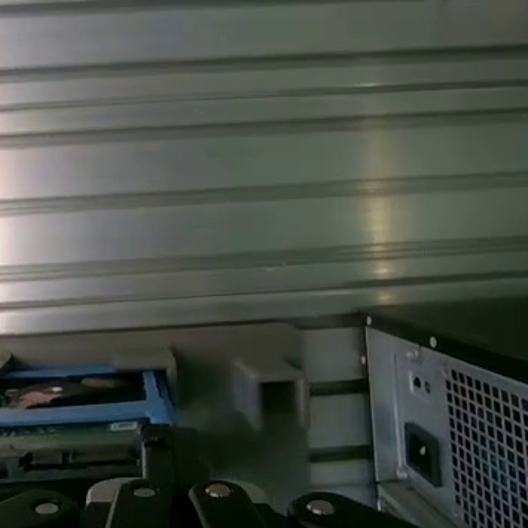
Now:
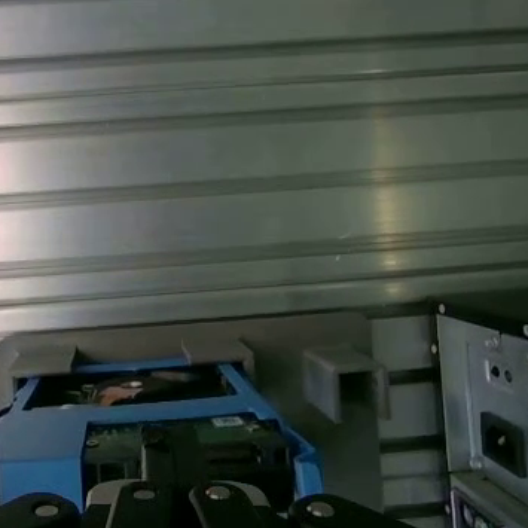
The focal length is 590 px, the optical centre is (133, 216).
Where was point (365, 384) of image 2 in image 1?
[290, 394]
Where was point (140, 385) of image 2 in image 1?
[60, 391]
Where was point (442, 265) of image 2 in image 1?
[374, 278]
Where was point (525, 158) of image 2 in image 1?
[456, 174]
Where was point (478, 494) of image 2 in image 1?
[400, 504]
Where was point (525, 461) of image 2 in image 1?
[440, 471]
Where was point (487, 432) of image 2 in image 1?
[409, 442]
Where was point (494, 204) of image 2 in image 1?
[425, 218]
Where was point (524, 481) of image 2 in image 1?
[439, 490]
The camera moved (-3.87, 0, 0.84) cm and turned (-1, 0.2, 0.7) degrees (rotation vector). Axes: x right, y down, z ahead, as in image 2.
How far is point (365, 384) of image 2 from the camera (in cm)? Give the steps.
Match in image 1: (290, 394)
Lens distortion: small
Corrected for the turn = (290, 394) rotated by (1, -0.2, -0.7) degrees = (289, 381)
Parallax in x = 289 − 365 = -76 px
Pixels from centre = 289 − 133 = 156 px
Depth = (focal length × move right − pixels from centre × move ahead) / parallax = (590 × (-3.87) − 156 × 0.84) / (-76) = (-2283.3 − 131.04) / (-76) = -2414.34 / (-76) = 31.8 cm
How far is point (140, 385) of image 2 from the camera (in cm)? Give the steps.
Match in image 1: (60, 391)
Lens distortion: small
Corrected for the turn = (60, 391) rotated by (1, -0.2, -0.7) degrees = (60, 381)
Parallax in x = 60 − 140 = -80 px
Pixels from centre = 60 − 133 = -73 px
Depth = (focal length × move right − pixels from centre × move ahead) / parallax = (590 × (-3.87) − (-73) × 0.84) / (-80) = (-2283.3 − (-61.32)) / (-80) = -2221.98 / (-80) = 27.8 cm
